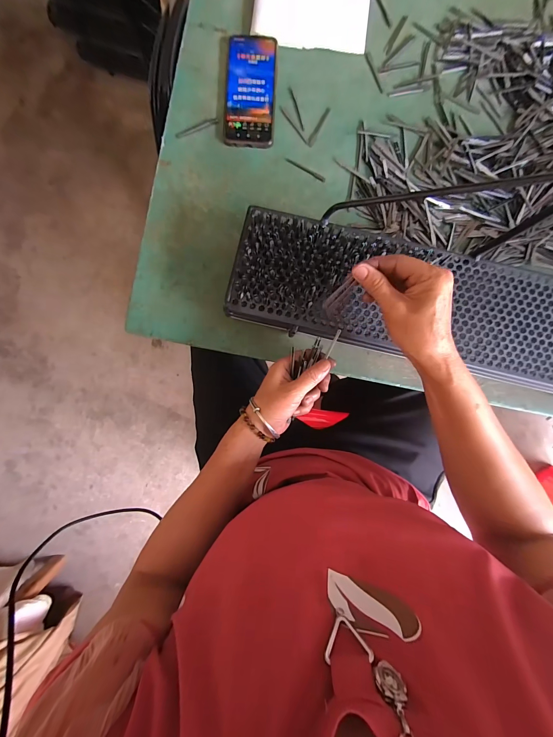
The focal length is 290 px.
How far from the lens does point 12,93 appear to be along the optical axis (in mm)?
1060

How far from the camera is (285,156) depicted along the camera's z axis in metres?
0.442

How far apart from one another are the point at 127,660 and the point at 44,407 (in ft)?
3.817

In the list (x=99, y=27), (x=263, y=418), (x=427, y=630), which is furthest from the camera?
(x=99, y=27)

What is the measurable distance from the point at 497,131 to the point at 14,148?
1.470 metres

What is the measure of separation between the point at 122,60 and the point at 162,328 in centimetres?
115.6

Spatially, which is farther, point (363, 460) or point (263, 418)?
point (363, 460)

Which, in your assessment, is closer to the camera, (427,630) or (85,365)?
(427,630)

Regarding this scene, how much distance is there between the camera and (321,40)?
44.5cm

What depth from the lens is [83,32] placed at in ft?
3.051

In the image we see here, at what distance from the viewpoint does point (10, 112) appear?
3.449 feet

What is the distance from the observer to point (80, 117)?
41.45 inches

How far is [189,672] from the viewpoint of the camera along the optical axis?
0.546ft

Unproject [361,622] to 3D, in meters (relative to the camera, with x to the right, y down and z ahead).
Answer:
(0.059, 0.176, 0.198)

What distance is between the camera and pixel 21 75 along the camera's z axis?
1070 mm

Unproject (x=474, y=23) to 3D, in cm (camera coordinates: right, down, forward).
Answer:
(30.7, -53.4, 44.2)

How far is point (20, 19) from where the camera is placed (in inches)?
43.16

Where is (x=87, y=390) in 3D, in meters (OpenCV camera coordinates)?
(-0.711, 0.083, 1.075)

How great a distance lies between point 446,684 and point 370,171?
55.7 centimetres

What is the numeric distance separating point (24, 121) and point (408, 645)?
1.725 m

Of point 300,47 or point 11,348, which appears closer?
point 300,47

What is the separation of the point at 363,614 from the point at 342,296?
0.314 meters

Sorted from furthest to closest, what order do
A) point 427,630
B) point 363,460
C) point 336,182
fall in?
1. point 336,182
2. point 363,460
3. point 427,630
